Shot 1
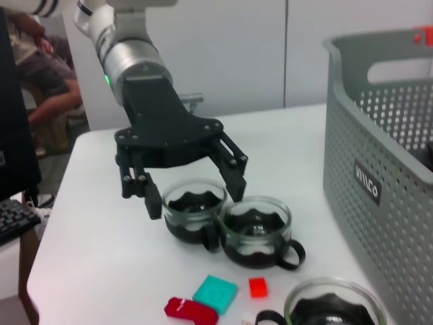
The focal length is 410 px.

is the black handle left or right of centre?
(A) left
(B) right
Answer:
B
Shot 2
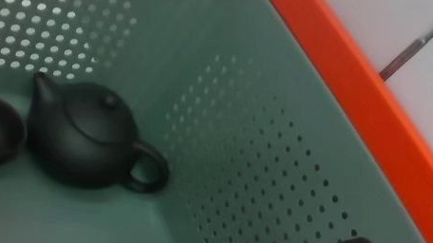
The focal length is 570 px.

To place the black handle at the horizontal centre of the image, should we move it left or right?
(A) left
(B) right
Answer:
B
